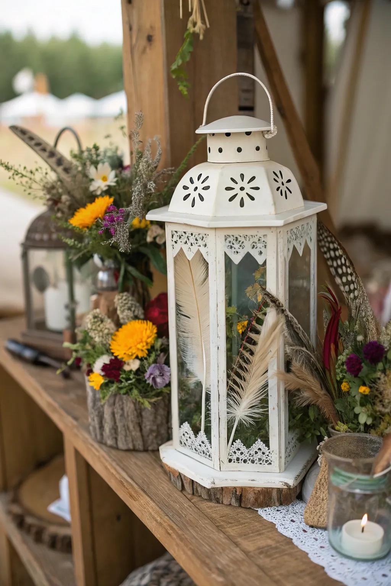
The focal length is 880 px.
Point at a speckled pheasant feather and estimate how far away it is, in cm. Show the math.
Position in the image: (348, 280)
Edge pixels: (317, 221), (376, 337)
Size in the image = sqrt((376 - 317)^2 + (337 - 221)^2) = 130 px
Actual size ≈ 13.7 cm
Depth = focal length * actual size / size in the image = 880 * 13.7 / 130 = 92.7 cm
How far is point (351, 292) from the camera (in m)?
0.915
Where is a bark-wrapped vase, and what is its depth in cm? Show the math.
Position in the image: (128, 421)
Edge pixels: (88, 413), (169, 430)
Size in the image = sqrt((169 - 88)^2 + (430 - 413)^2) = 83 px
Actual size ≈ 9.5 cm
Depth = focal length * actual size / size in the image = 880 * 9.5 / 83 = 100.7 cm
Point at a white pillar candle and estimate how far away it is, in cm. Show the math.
Position in the image: (56, 306)
Edge pixels: (54, 331), (60, 280)
Size in the image = sqrt((60 - 54)^2 + (331 - 280)^2) = 51 px
Actual size ≈ 7.4 cm
Depth = focal length * actual size / size in the image = 880 * 7.4 / 51 = 127.7 cm
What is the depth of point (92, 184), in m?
1.031
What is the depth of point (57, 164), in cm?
105.5
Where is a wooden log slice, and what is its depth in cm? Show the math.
Position in the image: (234, 492)
Edge pixels: (171, 482), (293, 500)
Size in the image = sqrt((293 - 171)^2 + (500 - 482)^2) = 123 px
Actual size ≈ 12.6 cm
Depth = focal length * actual size / size in the image = 880 * 12.6 / 123 = 90.1 cm
